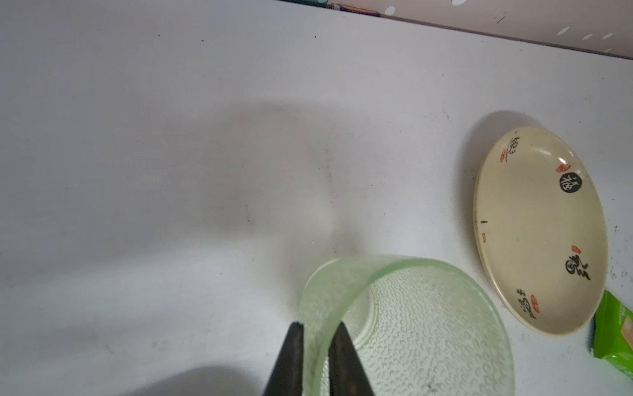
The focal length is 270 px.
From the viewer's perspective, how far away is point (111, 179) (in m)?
0.135

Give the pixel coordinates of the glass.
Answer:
(413, 333)

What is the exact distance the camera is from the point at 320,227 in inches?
6.74

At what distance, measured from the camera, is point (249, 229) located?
0.512ft

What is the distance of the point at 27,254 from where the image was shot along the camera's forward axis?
122 mm

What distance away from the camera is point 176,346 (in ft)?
0.456

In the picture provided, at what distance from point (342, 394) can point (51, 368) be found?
13.4 cm

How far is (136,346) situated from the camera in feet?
0.437

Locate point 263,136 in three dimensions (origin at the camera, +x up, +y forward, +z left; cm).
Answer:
(3.5, 16.4, 3.2)

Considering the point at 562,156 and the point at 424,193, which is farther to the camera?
the point at 562,156

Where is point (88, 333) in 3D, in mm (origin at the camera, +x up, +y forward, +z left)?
(-56, 127, 102)

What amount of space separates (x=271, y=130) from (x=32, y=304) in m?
0.133

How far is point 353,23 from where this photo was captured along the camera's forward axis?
0.641 ft

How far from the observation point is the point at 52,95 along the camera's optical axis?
129 mm

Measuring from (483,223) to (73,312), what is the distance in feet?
0.832

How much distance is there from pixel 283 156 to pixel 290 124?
0.020 m

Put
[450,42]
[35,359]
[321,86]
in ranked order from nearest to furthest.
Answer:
[35,359]
[321,86]
[450,42]

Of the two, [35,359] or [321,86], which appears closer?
[35,359]
